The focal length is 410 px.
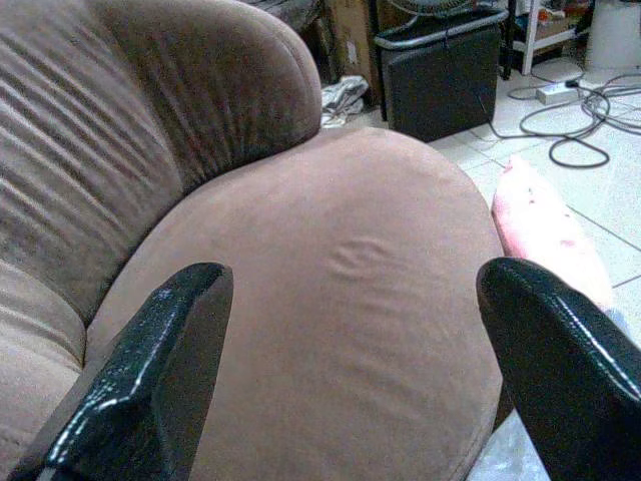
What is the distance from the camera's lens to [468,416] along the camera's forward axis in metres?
0.34

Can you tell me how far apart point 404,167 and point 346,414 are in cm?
36.9

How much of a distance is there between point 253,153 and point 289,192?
20.9 centimetres

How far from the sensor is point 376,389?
34.7 centimetres

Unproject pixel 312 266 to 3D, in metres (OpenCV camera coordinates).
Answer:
(-0.010, 0.029, 0.454)

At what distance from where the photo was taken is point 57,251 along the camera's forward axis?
486 millimetres

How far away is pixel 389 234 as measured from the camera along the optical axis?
47.2 centimetres

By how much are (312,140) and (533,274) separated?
714 mm

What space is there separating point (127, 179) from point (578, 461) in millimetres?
643

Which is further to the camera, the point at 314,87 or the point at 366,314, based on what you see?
the point at 314,87

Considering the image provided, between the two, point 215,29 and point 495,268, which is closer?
point 495,268

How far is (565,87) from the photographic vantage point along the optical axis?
1410 millimetres

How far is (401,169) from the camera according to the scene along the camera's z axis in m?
0.59

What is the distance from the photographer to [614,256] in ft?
2.84

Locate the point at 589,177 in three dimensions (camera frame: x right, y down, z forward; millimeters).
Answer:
(705, -163, 1072)

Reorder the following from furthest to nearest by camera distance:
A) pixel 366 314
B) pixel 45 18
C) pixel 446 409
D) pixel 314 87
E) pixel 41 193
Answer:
pixel 314 87 > pixel 45 18 > pixel 41 193 > pixel 366 314 > pixel 446 409

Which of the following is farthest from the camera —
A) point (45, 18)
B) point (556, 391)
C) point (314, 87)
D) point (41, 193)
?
point (314, 87)

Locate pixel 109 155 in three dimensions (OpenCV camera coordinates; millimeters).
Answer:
(-306, -121, 588)

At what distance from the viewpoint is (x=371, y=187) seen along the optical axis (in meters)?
0.55

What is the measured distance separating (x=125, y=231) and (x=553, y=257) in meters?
0.57

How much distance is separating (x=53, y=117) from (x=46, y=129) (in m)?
0.02

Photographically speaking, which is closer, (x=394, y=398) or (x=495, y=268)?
(x=495, y=268)

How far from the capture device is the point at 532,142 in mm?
1250
